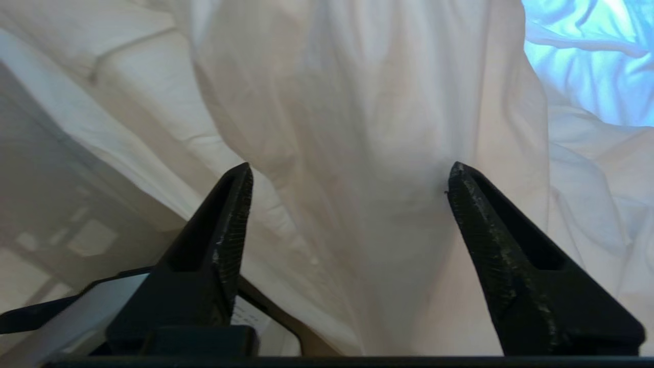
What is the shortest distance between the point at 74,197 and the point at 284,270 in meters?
0.654

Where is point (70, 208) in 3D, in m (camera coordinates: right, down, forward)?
(-0.589, 0.052, 0.754)

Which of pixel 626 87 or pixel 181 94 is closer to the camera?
pixel 181 94

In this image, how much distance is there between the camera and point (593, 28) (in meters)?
0.476

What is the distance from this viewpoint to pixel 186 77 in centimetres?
31.1

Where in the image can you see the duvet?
[368, 127]

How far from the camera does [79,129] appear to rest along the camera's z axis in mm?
491

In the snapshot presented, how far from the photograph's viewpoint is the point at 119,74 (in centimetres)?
31.0

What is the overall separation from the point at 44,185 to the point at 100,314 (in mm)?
419

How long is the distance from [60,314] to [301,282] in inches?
16.42

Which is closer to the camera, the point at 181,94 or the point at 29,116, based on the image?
the point at 181,94

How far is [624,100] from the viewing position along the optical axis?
1.406 ft

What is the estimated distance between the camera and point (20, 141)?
0.751 meters

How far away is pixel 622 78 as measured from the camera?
0.433m

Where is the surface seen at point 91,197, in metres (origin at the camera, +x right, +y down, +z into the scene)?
(-0.550, 0.025, 0.768)

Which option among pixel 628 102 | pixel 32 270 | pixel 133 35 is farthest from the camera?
pixel 32 270

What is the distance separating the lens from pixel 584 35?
0.465 metres

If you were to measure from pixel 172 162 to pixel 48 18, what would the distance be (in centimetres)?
16.5
